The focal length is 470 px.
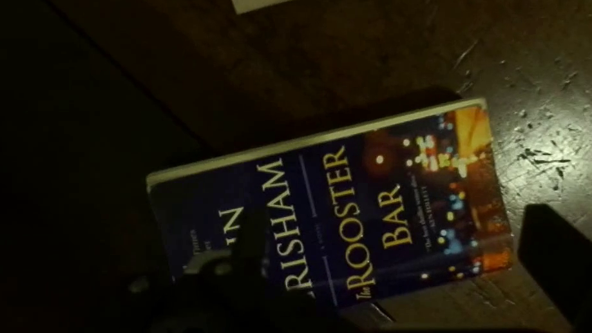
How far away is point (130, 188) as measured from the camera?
0.945 ft

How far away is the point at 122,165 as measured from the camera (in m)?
0.29

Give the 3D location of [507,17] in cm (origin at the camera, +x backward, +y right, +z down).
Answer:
(-27.2, 12.3, -8.7)

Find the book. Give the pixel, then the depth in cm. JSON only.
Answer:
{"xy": [337, 202], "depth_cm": 26.1}

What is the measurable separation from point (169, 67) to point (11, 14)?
0.09 metres

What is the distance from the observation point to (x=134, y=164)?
285mm

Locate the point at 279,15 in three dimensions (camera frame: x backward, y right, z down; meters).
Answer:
(-0.271, -0.009, -0.087)

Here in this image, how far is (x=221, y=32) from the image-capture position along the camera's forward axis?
0.27m

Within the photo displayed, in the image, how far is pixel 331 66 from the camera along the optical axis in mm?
276

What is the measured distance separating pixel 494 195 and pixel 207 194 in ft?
0.52

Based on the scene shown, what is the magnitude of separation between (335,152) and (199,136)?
0.276 ft

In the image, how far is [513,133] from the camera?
0.28 meters

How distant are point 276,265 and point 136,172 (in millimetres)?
101

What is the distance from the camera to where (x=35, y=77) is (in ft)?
0.91

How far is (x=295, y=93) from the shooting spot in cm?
27.9
